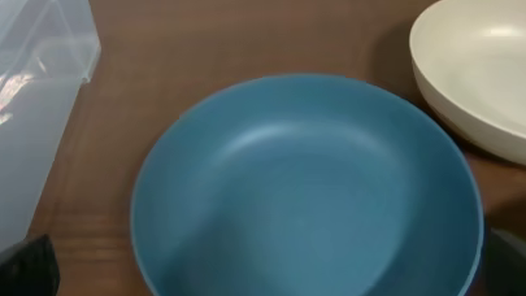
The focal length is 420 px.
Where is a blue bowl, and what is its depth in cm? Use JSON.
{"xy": [307, 225], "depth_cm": 28.0}
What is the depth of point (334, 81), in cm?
31.7
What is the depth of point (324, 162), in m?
0.311
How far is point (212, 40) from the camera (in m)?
0.451
